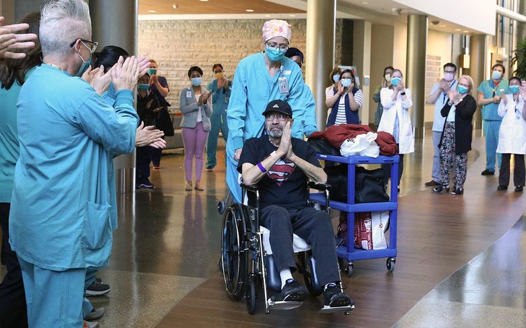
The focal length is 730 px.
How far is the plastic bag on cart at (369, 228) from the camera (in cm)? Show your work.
Endpoints: (371, 212), (371, 249)
True span ≈ 25.3 cm
Apparent span = 249 − 212 = 37 px
Distance from the camera = focal length × true span / apparent span = 730 × 25.3 / 37 = 499.2 cm
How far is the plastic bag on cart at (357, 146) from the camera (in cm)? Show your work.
Endpoints: (340, 146), (379, 147)
True span ≈ 25.9 cm
Apparent span = √((379 − 340)² + (147 − 146)²) = 39 px
Distance from the camera = focal length × true span / apparent span = 730 × 25.9 / 39 = 484.8 cm
